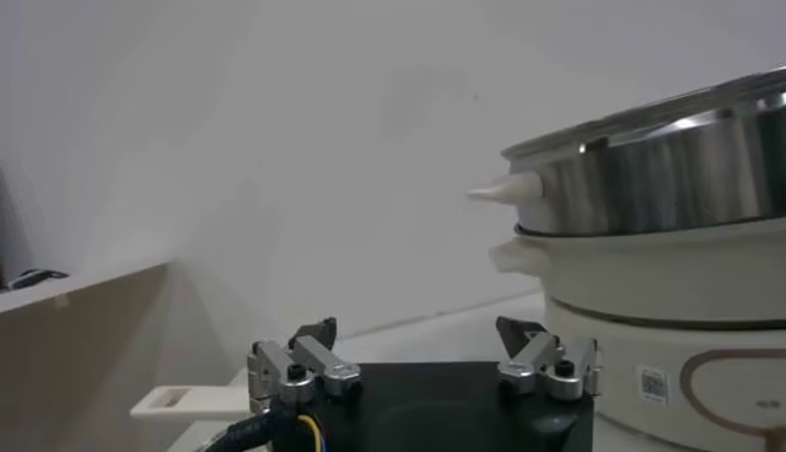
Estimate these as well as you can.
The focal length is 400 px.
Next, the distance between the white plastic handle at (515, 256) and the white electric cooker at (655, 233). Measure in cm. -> Roughly 11.4 cm
